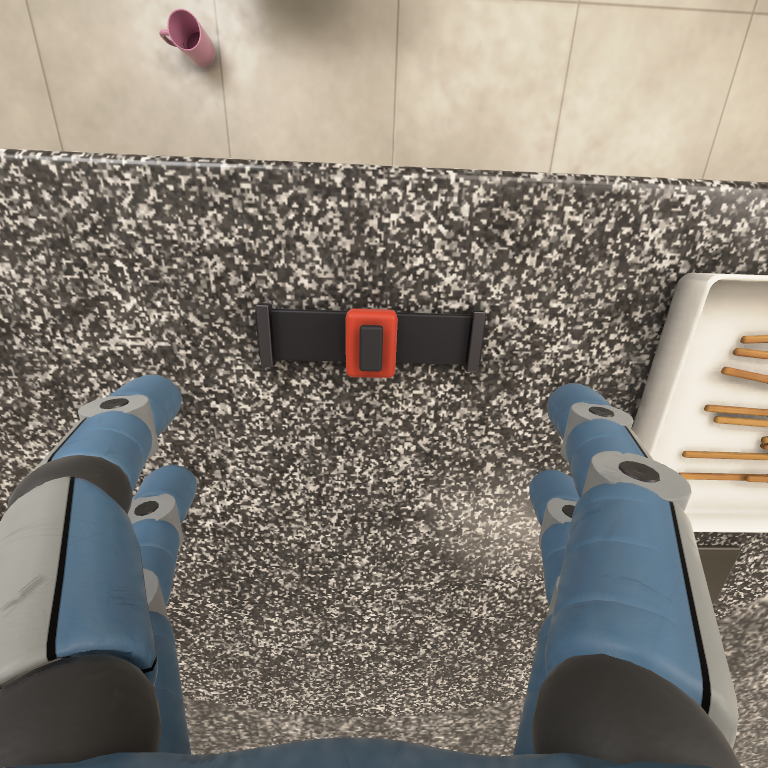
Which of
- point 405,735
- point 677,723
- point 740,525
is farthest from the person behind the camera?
point 405,735

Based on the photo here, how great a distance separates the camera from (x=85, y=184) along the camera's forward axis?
11.69 inches

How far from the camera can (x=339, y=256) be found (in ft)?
1.055

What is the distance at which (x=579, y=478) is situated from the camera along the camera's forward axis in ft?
0.277

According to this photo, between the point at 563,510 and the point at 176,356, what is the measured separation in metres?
0.362

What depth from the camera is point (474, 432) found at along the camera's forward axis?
38.8 centimetres

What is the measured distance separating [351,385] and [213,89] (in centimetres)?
117.2

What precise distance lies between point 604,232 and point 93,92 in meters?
1.437

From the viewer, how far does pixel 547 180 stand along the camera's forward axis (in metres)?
0.305

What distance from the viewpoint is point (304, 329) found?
0.334 m

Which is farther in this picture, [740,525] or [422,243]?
[740,525]

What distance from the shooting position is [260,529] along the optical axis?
427mm

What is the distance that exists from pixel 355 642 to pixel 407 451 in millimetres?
319

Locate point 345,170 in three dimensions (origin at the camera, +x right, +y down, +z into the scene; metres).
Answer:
(-0.033, -0.182, 0.299)

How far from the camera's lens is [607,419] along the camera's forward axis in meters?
0.100

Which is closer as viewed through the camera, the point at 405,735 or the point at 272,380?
the point at 272,380

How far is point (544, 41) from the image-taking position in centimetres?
99.9

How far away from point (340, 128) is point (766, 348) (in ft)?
3.748

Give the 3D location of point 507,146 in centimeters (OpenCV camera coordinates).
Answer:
(38.3, -73.6, 108.5)

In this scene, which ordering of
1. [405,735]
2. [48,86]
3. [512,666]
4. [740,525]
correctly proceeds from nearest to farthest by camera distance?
[740,525] < [512,666] < [405,735] < [48,86]

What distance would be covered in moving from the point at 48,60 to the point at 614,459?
1.636 metres

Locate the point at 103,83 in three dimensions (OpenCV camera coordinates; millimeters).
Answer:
(-806, -864, 1007)

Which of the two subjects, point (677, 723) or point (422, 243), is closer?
point (677, 723)
